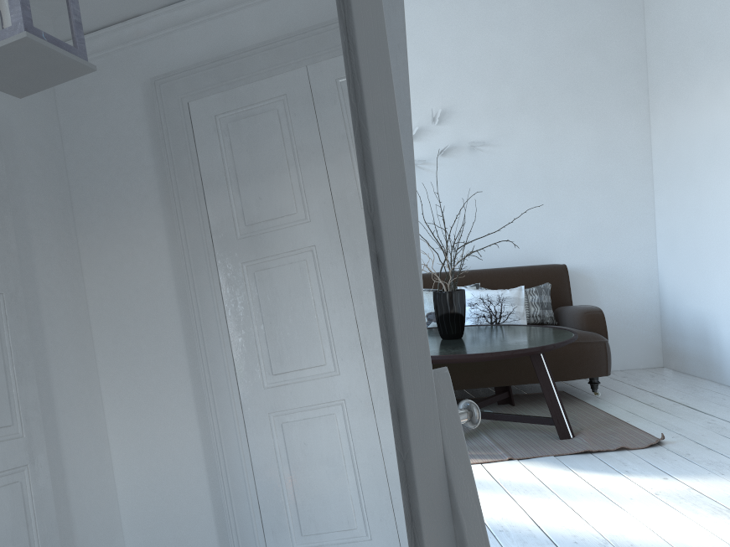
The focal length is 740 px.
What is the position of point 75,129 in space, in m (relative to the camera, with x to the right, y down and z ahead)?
(-0.20, -0.10, 0.50)

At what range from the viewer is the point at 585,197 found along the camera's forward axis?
18.2ft

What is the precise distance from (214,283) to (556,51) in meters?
5.40

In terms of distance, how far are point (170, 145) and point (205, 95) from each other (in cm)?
5

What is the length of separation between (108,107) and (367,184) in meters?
0.24

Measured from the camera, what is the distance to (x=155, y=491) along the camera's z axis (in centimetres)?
51

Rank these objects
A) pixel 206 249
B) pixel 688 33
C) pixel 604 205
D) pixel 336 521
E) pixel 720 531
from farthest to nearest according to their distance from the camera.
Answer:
pixel 604 205 → pixel 688 33 → pixel 720 531 → pixel 336 521 → pixel 206 249

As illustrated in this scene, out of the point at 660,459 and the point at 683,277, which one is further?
the point at 683,277

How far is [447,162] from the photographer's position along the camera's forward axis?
17.8 feet

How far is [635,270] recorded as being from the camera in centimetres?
558

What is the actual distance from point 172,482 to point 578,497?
2.69 metres

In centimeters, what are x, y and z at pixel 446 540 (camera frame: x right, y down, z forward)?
(7, 24, 67)

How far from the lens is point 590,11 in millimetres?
5506

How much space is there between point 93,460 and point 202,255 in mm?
164

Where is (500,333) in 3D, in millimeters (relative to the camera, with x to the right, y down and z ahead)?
(767, 342, 4222)

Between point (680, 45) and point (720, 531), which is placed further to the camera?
point (680, 45)

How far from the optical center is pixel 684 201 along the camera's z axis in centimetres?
518

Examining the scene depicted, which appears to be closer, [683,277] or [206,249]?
[206,249]

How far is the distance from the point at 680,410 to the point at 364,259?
13.3 feet

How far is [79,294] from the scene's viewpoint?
49cm

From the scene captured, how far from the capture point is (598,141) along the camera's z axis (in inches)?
218

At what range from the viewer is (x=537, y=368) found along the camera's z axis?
381cm

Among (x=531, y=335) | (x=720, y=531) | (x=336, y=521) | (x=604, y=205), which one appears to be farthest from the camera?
(x=604, y=205)
